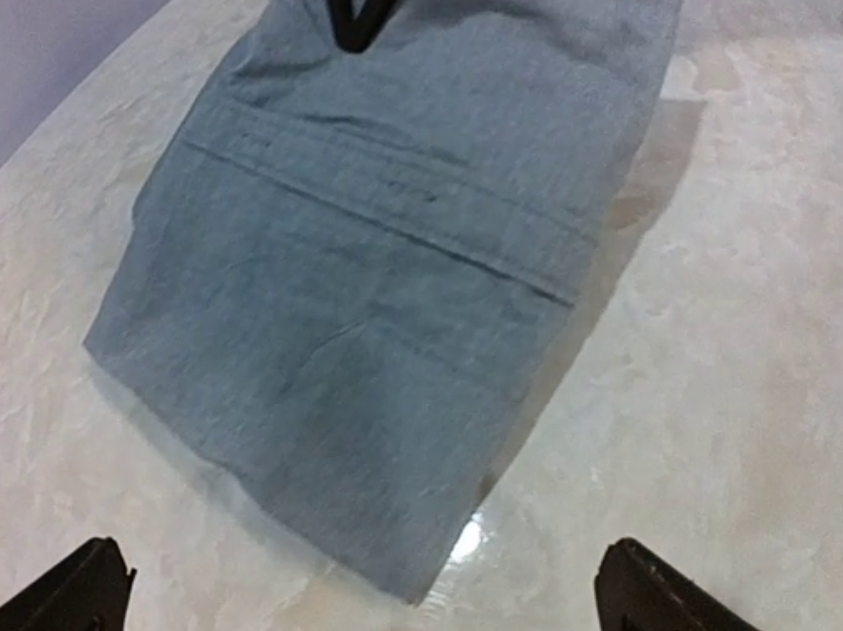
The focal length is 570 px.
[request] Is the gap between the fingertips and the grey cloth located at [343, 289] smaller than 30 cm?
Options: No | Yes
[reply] Yes
